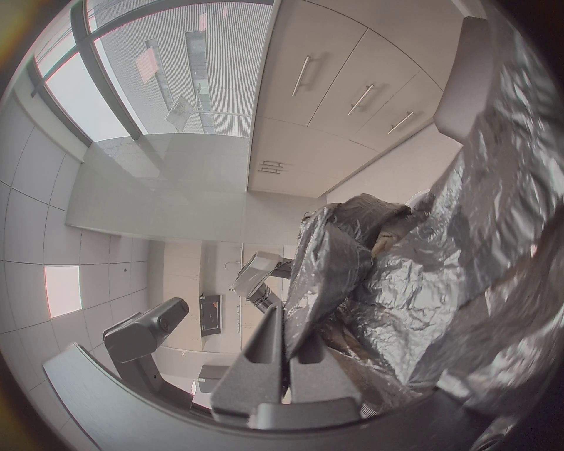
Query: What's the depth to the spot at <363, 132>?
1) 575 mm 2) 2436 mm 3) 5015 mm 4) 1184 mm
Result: 1
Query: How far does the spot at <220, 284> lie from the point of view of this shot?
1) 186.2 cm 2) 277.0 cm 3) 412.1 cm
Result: 2
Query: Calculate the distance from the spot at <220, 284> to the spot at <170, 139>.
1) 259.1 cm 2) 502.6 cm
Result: 1
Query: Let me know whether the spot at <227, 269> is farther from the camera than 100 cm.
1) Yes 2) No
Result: 1
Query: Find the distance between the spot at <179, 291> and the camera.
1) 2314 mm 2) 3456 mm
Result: 1
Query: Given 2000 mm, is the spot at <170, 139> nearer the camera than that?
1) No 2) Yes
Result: 2
